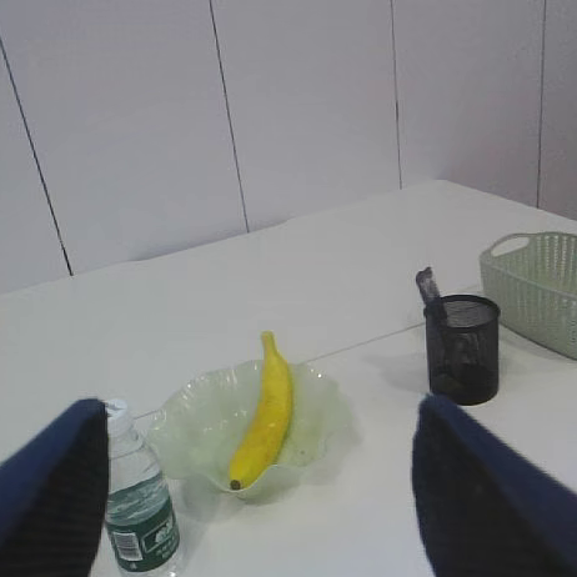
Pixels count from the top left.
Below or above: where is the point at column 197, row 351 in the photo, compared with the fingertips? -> Above.
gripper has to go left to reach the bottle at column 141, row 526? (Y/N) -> Y.
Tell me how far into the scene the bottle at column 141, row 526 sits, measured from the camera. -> 51.0 cm.
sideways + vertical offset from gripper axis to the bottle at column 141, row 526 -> 9.2 cm to the left and 30.0 cm down.
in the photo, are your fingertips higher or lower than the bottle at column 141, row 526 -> Higher.
